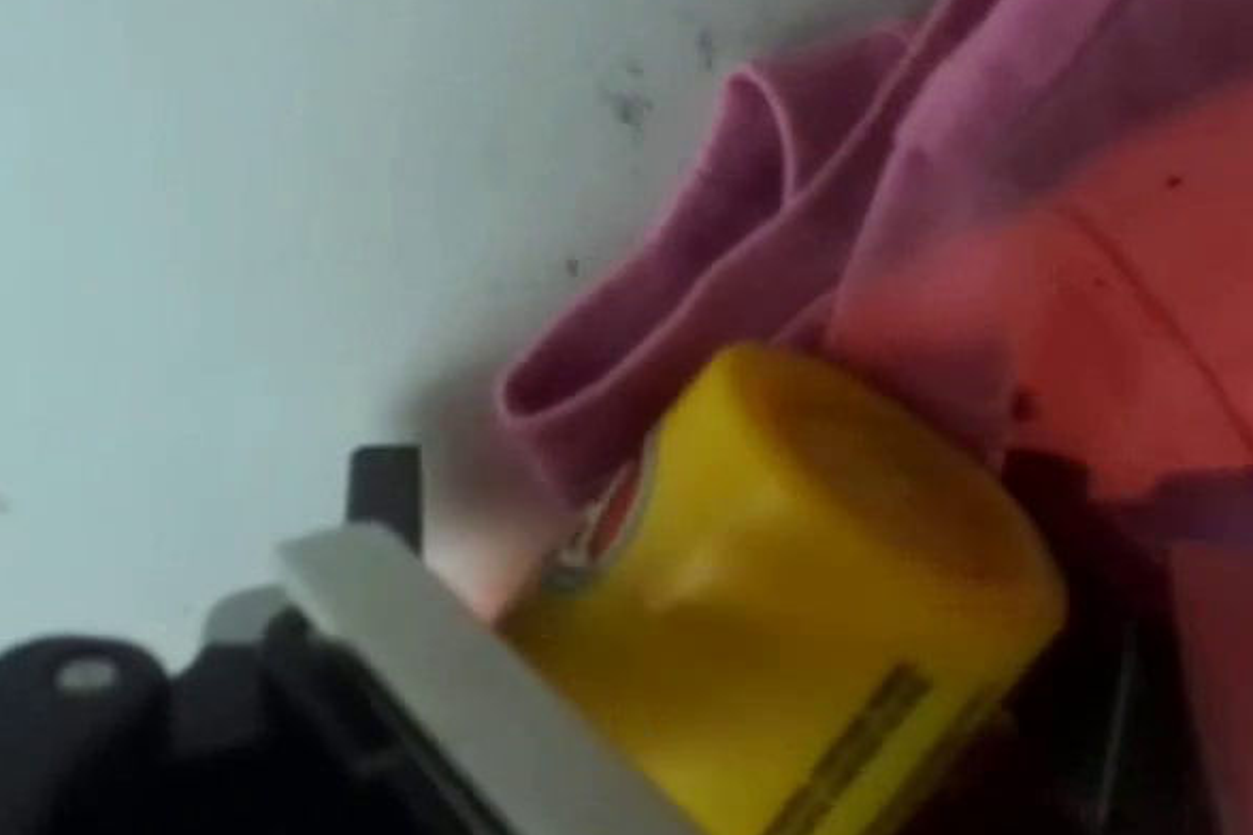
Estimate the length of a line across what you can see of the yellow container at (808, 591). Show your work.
True span ≈ 3.7 cm
Edges: (627, 469), (962, 753)
Span in the image = √((962 - 627)² + (753 - 469)²) = 439 px
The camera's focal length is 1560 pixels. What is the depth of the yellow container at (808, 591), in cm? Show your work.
Depth = focal length × true span / span in the image = 1560 × 3.7 / 439 = 13.1 cm
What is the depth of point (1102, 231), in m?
0.139
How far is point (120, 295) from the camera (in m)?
0.155
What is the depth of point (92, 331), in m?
0.157
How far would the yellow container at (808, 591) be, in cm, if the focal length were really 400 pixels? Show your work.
Depth = focal length × true span / span in the image = 400 × 3.7 / 439 = 3.4 cm
